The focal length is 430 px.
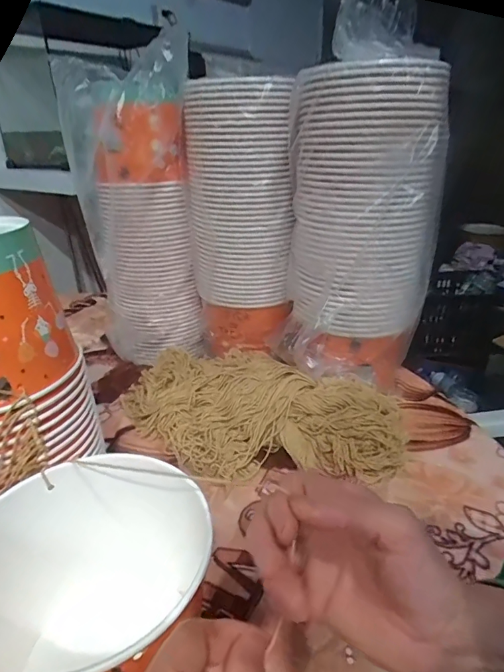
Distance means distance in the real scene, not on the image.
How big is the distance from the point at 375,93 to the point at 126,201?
14.21 inches

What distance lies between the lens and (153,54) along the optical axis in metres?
0.548

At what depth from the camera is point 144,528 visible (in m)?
0.374

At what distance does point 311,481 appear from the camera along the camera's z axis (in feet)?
0.851

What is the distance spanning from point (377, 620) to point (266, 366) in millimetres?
369

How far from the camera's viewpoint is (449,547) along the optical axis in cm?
41.6

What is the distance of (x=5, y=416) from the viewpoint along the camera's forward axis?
0.353 m

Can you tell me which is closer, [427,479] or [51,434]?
[51,434]

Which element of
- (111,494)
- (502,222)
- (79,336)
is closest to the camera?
(111,494)

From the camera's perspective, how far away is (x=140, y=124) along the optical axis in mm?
560

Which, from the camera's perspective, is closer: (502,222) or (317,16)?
(317,16)

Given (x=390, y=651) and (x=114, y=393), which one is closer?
(x=390, y=651)

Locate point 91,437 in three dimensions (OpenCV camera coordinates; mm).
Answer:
(-167, 106, 446)

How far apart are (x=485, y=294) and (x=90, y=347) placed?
1.458 meters

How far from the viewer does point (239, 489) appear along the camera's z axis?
19.15 inches

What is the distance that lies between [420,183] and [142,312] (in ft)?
1.507

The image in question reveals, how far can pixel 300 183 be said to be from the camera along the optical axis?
526 millimetres

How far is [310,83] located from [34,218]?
47.88 inches

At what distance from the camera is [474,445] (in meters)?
0.547

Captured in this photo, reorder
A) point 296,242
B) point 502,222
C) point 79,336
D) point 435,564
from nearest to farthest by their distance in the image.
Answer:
1. point 435,564
2. point 296,242
3. point 79,336
4. point 502,222

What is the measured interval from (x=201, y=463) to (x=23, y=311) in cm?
26.0

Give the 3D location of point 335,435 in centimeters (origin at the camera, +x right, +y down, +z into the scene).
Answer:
(9.5, 11.3, 48.8)

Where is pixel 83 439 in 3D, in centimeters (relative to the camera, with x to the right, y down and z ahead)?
(-17.0, 10.4, 43.3)
